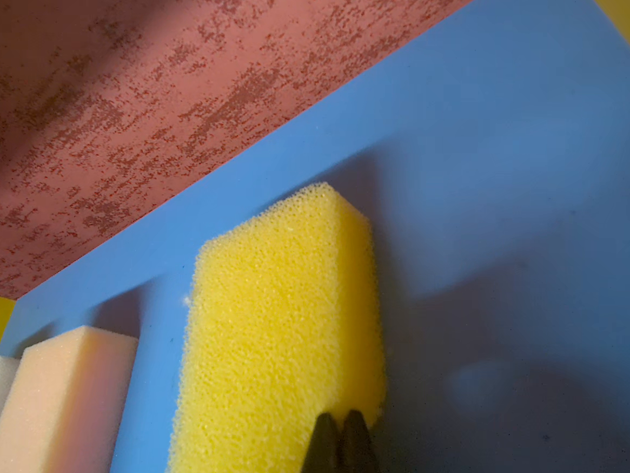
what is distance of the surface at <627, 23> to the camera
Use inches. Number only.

3.9

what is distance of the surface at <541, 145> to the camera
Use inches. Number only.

4.3

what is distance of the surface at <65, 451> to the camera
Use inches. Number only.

6.6

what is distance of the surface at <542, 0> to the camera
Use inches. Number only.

5.0

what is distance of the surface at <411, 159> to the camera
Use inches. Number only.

5.4

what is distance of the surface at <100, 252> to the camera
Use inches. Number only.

11.5

